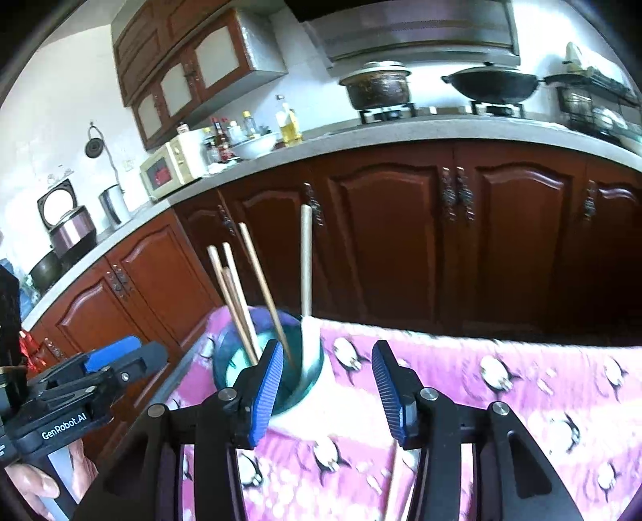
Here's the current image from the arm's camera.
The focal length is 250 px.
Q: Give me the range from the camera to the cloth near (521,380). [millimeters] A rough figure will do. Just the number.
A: 196
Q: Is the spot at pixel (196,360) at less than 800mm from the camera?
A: yes
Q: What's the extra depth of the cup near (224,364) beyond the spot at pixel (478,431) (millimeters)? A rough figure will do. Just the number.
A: 182
